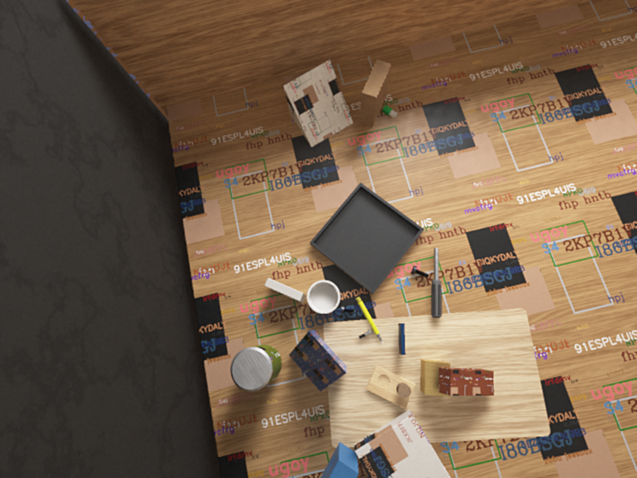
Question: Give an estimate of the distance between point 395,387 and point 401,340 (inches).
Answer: 3.7

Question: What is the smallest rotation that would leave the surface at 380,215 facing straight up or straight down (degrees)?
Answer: 0

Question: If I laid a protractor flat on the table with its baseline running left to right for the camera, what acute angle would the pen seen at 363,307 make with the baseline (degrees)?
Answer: 62

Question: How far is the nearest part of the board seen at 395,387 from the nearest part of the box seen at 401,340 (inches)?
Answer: 1.6

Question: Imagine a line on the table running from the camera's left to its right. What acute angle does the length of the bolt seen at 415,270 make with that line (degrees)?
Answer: 25

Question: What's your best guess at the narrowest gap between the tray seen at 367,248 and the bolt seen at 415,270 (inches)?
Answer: 1.1

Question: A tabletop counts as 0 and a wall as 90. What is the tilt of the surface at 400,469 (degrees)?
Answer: 0

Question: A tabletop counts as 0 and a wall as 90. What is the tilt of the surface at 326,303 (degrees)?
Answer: 0

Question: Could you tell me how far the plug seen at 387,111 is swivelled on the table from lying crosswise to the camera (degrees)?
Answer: 38

